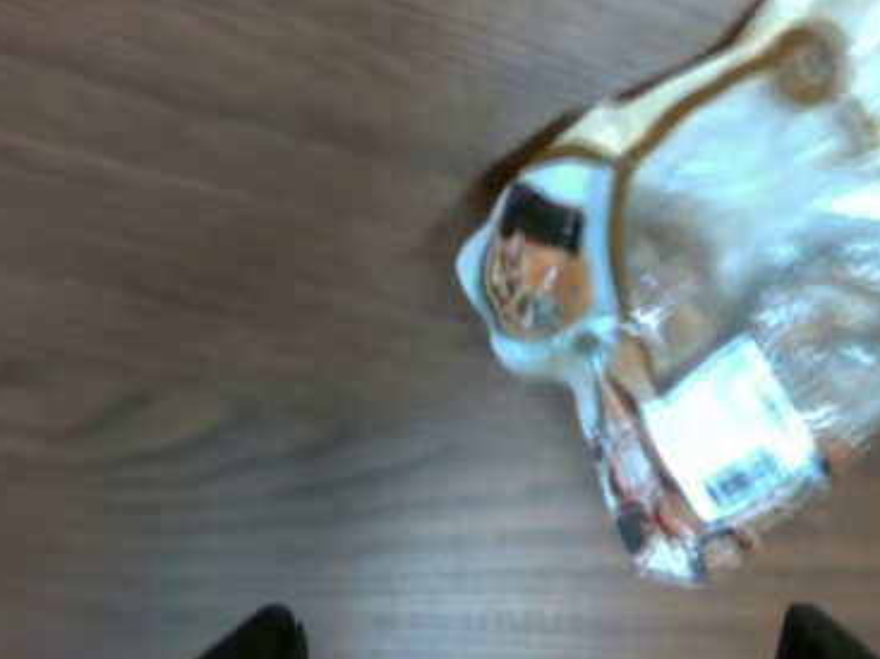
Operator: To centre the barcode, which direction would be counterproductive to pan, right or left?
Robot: left
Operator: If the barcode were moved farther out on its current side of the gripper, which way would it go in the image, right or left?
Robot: right
